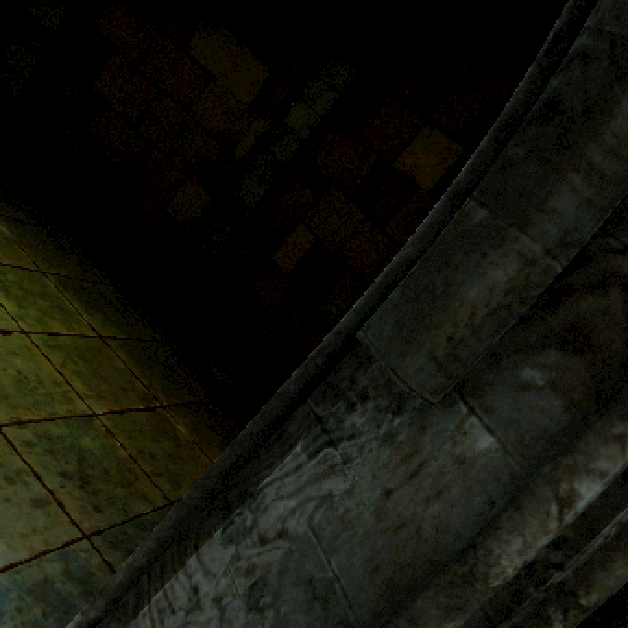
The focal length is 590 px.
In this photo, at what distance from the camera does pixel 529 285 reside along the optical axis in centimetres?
94

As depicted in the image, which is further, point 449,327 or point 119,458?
point 119,458

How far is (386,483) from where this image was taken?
1006 mm

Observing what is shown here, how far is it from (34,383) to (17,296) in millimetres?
1463

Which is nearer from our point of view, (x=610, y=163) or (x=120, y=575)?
(x=610, y=163)

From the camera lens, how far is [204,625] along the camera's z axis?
113 cm

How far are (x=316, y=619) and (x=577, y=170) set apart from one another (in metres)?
0.81

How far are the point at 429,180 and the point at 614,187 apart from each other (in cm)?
683

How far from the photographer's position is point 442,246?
99 cm

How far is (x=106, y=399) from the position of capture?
568 cm

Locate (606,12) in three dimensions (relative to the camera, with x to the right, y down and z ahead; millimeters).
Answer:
(382, -385, 886)

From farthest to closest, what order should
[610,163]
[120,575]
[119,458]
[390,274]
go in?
[119,458] → [120,575] → [390,274] → [610,163]

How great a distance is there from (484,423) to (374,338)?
0.23 m

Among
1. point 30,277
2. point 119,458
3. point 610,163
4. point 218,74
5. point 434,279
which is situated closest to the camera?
point 610,163

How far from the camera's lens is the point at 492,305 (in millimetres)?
933

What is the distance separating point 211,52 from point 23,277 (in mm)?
4249

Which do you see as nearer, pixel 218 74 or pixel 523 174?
pixel 523 174

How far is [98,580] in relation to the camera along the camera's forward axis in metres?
3.69

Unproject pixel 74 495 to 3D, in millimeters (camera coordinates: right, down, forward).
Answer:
(-1815, 1376, 4224)

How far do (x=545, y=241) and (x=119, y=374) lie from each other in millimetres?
5983

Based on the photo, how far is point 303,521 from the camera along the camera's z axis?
1.08 m

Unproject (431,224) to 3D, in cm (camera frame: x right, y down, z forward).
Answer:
(21, -15, 115)

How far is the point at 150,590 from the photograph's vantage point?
4.19 feet
